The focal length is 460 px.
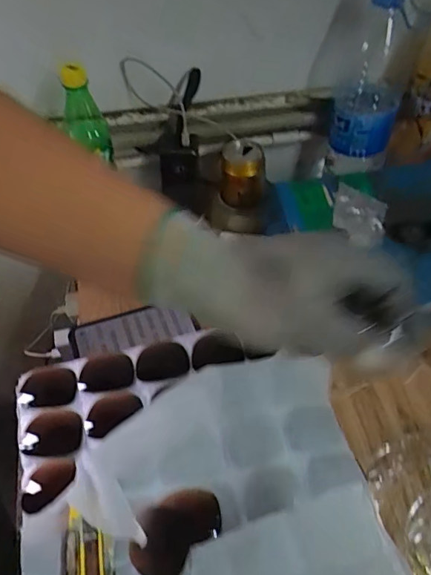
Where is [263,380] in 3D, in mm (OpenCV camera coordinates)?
(47, 90, 440)

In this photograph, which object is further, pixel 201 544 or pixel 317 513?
pixel 201 544

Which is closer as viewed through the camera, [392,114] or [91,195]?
[91,195]

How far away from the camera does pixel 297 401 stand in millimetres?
435

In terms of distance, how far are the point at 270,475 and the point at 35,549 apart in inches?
7.91

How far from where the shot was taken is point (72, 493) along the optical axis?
33.1 centimetres

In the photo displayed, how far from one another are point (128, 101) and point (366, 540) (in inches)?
25.20

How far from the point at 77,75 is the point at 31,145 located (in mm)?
317

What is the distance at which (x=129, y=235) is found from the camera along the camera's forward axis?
283 millimetres

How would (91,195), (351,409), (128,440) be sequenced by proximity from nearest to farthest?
(91,195) → (128,440) → (351,409)

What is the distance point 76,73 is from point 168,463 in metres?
0.447

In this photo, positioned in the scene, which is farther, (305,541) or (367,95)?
(367,95)

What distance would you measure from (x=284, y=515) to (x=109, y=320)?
0.365 metres

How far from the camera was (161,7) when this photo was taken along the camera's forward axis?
1.997 feet

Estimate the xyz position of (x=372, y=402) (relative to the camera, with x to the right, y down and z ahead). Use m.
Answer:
(0.184, 0.135, 0.532)

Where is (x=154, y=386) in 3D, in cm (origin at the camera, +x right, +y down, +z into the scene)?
(-6.1, 9.9, 45.1)

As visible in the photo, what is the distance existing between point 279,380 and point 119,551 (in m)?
0.204

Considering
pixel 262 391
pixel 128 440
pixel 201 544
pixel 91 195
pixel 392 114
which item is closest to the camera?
pixel 91 195

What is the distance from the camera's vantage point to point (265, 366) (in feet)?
1.441

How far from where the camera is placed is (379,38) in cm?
64.6

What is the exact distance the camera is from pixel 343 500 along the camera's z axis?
0.998 feet

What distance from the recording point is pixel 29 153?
0.923 feet

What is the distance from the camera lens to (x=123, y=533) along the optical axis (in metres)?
0.307
